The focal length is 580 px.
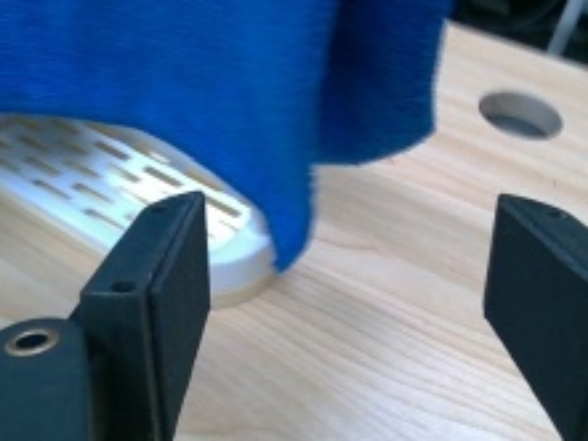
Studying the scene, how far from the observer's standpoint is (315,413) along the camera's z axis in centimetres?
19.9

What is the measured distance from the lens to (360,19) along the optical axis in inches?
6.11

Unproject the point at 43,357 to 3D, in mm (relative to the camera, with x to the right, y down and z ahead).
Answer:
(-28, 15, 65)

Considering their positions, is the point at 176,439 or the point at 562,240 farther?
the point at 176,439

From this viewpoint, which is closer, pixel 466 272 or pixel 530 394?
pixel 530 394

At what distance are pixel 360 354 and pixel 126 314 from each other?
15.6 cm

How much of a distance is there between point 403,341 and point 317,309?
1.39 inches

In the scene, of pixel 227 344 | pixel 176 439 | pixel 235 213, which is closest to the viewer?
pixel 176 439

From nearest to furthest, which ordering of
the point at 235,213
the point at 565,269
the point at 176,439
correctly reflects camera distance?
the point at 565,269 < the point at 176,439 < the point at 235,213

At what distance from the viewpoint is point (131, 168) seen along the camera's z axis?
265 millimetres

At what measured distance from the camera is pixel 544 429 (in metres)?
0.200

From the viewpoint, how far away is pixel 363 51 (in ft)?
0.527

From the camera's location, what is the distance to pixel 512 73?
376mm

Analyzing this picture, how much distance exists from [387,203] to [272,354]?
0.100 meters

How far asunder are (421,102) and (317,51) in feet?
0.117

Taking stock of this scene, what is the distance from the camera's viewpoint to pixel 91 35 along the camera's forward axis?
202 millimetres

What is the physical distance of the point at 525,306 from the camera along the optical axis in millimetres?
91

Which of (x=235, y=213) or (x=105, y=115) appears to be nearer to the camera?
(x=105, y=115)

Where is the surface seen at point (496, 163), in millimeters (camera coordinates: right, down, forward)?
(108, -31, 306)

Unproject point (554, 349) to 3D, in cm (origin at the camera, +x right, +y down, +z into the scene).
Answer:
(3.8, 1.9, 8.3)

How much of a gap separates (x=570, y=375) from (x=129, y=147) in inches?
9.21

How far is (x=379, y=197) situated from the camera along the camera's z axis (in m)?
0.280

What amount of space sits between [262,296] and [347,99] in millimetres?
94
